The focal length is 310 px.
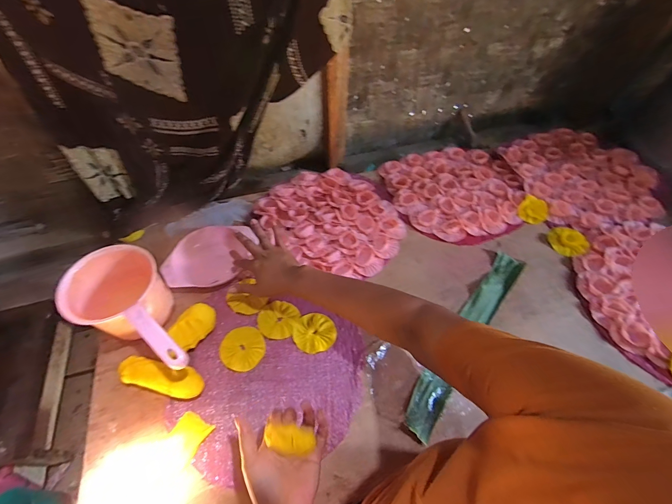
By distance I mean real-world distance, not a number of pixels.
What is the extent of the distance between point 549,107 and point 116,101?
133.5 cm

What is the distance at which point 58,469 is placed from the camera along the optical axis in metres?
0.653

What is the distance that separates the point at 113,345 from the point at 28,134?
54.6cm

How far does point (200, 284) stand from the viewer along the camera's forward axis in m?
0.633

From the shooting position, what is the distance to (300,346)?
0.576m

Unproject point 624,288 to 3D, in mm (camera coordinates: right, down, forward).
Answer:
(572, 73, 624)

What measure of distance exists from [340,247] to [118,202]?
0.521 m

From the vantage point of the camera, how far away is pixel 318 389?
53.8 centimetres

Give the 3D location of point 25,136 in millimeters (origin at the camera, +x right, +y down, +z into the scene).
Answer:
(-706, -262, 715)

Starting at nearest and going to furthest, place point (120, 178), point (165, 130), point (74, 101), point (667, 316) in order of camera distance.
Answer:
point (74, 101), point (165, 130), point (120, 178), point (667, 316)

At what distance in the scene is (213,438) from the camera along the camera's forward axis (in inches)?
19.34

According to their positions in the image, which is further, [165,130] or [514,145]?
[514,145]

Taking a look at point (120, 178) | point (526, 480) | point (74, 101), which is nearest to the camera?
point (526, 480)

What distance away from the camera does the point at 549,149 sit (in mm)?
842

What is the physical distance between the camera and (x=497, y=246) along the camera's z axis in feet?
2.309

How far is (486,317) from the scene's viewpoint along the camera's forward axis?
61.6cm

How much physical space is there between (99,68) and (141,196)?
0.300 meters

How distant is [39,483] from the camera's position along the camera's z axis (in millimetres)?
619

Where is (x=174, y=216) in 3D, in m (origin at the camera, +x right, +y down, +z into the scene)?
(-0.379, -0.084, 0.738)

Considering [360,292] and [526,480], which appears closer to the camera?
[526,480]

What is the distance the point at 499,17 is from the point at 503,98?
245 mm

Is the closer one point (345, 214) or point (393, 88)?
point (345, 214)

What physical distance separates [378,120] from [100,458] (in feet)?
3.180
